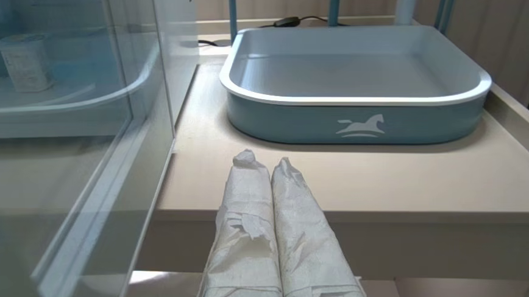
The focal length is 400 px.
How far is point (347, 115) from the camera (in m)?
0.470
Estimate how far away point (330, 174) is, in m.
0.445
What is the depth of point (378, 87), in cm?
63.4
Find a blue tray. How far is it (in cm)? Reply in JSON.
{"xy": [356, 114], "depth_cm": 46.8}
